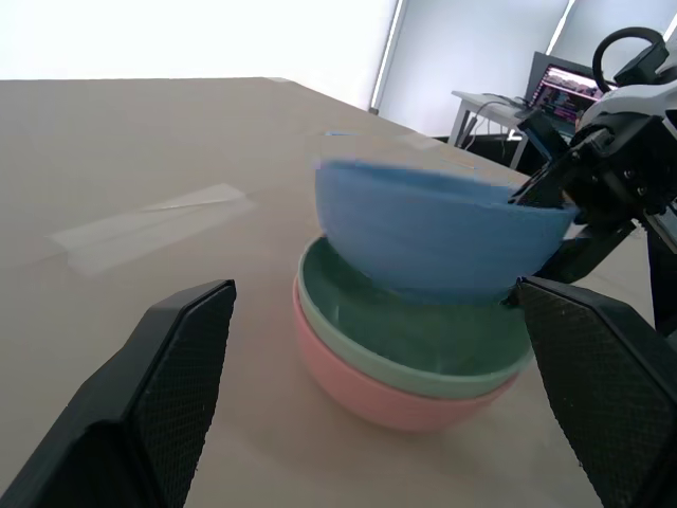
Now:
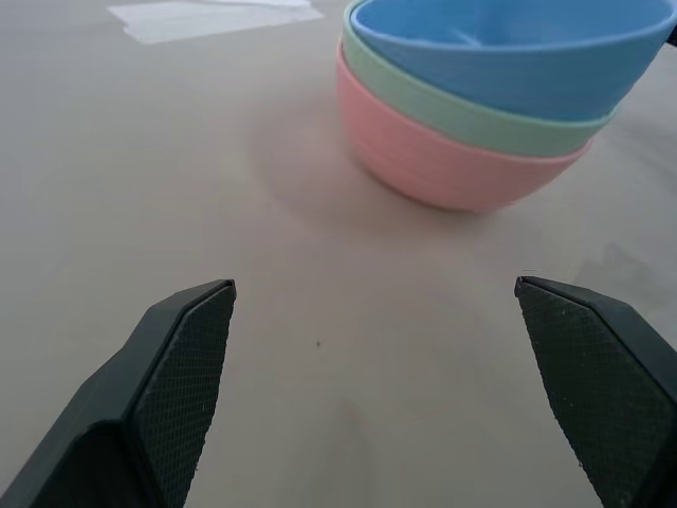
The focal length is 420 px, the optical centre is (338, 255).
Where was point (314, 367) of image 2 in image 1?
out of view
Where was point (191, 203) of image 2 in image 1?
hidden
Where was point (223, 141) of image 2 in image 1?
hidden
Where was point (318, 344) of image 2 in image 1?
out of view
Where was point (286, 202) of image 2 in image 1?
[247, 421]
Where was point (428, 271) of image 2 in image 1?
[392, 473]
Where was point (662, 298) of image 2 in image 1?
hidden
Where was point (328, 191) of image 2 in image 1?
[285, 397]
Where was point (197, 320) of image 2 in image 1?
on the gripper
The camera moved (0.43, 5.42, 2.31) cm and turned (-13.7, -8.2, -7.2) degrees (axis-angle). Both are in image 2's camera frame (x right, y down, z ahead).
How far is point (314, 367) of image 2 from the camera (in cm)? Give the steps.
In image 1: out of view, so can't triangulate
Estimated depth ≈ 15.0 cm
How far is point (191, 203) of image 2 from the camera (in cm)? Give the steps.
In image 1: hidden, so can't triangulate
Estimated depth ≈ 19.7 cm
